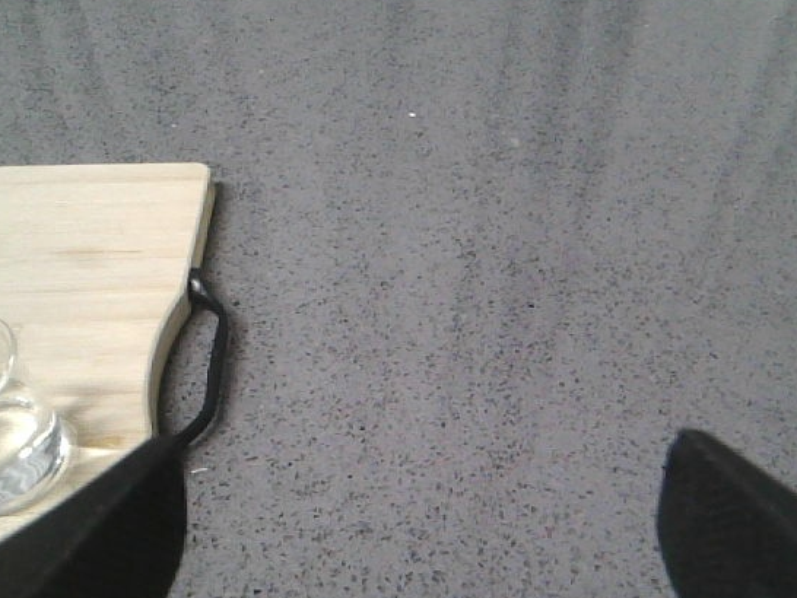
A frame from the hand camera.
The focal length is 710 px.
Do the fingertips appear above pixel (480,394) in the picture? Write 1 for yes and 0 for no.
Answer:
0
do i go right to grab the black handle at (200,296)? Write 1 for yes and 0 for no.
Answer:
0
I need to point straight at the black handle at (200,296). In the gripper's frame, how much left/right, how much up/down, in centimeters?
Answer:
10.8 left, 5.1 down
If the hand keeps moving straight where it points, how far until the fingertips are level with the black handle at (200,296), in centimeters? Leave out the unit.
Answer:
21.9
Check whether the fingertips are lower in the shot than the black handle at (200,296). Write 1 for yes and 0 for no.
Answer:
1
